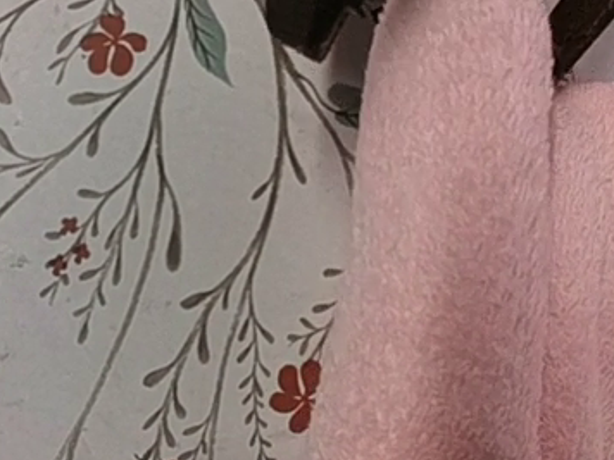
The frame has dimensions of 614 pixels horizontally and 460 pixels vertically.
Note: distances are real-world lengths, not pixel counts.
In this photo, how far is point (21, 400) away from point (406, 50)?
0.330ft

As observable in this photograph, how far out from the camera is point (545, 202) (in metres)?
0.093

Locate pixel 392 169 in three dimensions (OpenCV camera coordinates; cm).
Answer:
(1.4, -1.0, 9.6)

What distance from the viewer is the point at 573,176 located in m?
0.116

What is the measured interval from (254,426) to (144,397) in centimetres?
2.3

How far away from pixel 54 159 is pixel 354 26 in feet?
0.252

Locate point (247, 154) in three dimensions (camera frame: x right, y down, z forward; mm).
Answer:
(-13, -16, 126)

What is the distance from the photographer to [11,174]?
0.115m

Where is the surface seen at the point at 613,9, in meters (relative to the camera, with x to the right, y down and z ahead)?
(0.067, -0.048, 0.111)

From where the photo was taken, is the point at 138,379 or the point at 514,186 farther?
the point at 138,379

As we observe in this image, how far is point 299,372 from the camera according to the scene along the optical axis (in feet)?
0.395

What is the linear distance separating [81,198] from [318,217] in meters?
0.051

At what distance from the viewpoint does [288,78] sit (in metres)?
0.131

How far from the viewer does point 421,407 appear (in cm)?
8.8

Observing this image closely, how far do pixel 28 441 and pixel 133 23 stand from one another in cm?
9.5

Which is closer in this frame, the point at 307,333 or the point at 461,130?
the point at 461,130

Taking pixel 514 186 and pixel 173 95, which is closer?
pixel 514 186

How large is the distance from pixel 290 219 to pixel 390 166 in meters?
0.035

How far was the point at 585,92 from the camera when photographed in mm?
123

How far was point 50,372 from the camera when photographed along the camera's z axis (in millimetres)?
110

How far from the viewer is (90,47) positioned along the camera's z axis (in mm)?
123
